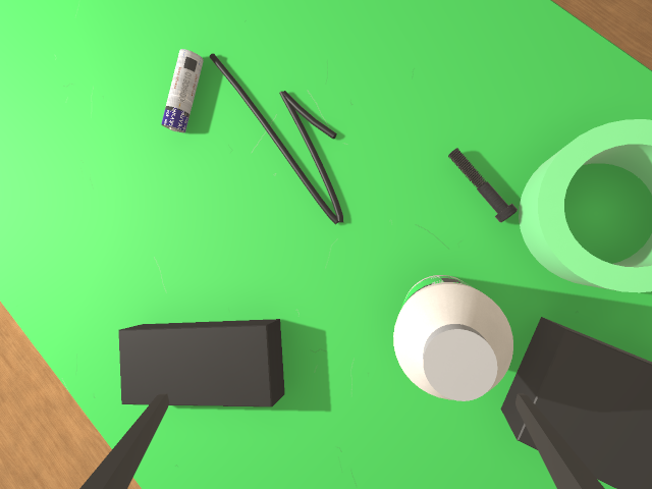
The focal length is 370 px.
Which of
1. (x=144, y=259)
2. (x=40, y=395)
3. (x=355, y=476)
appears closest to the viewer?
(x=355, y=476)

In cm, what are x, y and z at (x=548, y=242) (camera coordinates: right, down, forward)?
(14.3, -0.1, 22.9)

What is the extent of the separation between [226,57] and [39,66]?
221 millimetres

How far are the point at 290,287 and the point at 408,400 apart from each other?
0.442ft

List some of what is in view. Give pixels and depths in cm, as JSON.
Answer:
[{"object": "bottle", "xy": [452, 344], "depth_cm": 15.3}, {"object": "box", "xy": [609, 406], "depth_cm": 21.6}, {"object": "battery", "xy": [182, 91], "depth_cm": 33.7}, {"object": "bolt", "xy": [483, 186], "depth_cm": 27.4}]

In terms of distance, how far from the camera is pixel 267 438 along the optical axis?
0.325 meters

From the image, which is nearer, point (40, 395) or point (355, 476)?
point (355, 476)

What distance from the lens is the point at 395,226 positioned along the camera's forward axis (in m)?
0.302

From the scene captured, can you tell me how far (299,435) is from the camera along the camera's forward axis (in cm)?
31.8

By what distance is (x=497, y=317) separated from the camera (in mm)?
183

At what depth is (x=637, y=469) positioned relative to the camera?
211 mm

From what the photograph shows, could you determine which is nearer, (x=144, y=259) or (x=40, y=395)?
(x=144, y=259)

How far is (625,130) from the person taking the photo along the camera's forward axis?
220mm

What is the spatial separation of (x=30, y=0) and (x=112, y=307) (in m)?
0.346

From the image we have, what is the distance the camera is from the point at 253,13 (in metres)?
0.342

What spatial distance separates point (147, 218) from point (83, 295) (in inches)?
4.18

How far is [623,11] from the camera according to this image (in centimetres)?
79.8

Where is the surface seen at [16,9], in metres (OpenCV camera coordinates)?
(-0.337, -0.256, 0.415)
